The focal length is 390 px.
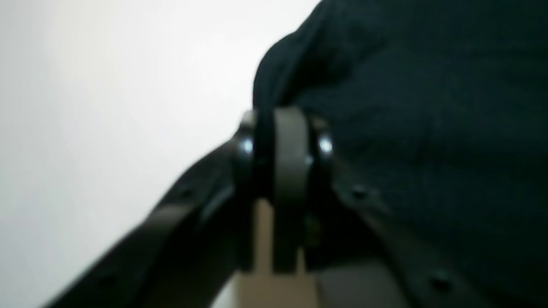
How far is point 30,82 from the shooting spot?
0.220 m

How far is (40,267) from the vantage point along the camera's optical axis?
0.583 feet

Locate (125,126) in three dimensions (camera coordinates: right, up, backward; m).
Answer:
(-0.078, 0.015, -0.203)

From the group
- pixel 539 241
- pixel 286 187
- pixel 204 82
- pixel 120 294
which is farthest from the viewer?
pixel 204 82

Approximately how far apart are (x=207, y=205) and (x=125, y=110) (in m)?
0.144

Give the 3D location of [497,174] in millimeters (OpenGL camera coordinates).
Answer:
(93, -9, -161)

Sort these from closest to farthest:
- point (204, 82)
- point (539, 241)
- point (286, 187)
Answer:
point (286, 187), point (539, 241), point (204, 82)

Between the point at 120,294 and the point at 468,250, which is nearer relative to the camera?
the point at 120,294

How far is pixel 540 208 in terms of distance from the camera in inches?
6.16

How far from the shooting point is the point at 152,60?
22.0cm

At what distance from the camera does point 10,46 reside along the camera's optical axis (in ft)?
0.767

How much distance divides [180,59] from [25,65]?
0.305 feet

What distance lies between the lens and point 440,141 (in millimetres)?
167

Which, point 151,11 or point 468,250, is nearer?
point 468,250

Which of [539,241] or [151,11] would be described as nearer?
[539,241]

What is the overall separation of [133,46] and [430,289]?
0.213 meters

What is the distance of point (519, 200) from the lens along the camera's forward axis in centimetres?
15.8

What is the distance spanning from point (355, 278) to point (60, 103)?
19.6 cm

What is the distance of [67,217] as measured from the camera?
0.610 ft

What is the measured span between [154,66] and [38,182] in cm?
8.5

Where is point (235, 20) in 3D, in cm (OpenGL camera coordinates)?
(-2.2, 7.8, -22.8)

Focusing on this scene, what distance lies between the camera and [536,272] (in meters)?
0.150

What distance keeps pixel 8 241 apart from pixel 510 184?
0.228m
